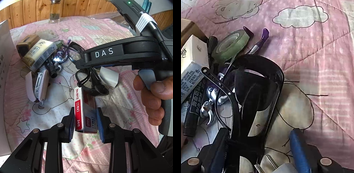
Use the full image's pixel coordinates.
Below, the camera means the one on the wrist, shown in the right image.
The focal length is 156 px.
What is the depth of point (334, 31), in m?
0.148
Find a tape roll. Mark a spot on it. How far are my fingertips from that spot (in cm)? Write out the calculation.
Where the fingertips would meet: pixel (261, 134), depth ≈ 12.9 cm
Tape roll: pixel (232, 44), depth ≈ 16.0 cm
Ahead = object depth − fingertip depth = 16.0 − 12.9 = 3.1 cm
Right of the fingertips ≈ -3.1 cm
Down from the fingertips ≈ -8.7 cm
Straight-line distance = √(ahead² + right² + down²) = √(3.1² + (-3.1)² + (-8.7)²) = 9.7 cm
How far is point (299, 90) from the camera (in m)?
0.136
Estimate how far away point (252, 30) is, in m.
0.187
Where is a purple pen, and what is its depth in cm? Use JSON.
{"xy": [260, 41], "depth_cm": 16.6}
